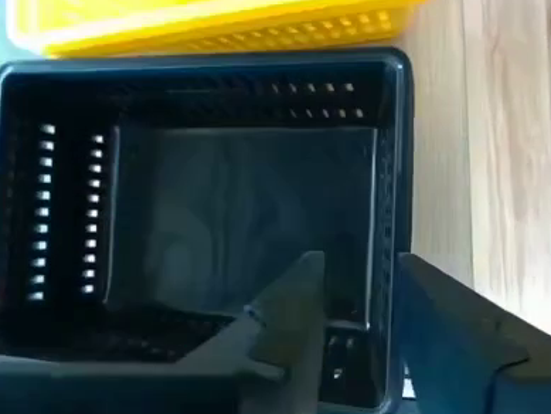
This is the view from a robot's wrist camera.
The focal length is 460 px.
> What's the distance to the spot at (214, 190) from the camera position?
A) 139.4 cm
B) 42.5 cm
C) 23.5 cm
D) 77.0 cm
C)
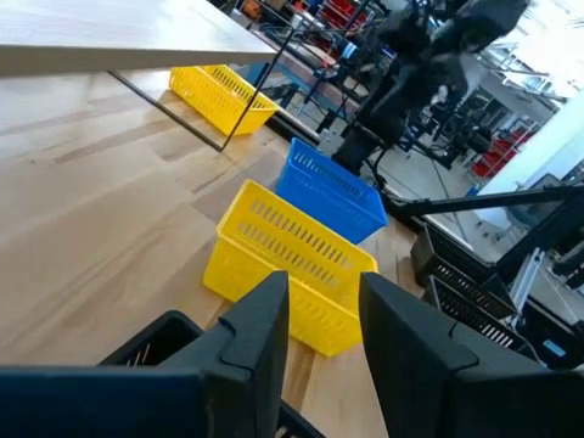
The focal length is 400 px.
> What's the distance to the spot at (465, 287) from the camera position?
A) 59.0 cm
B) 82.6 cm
A)
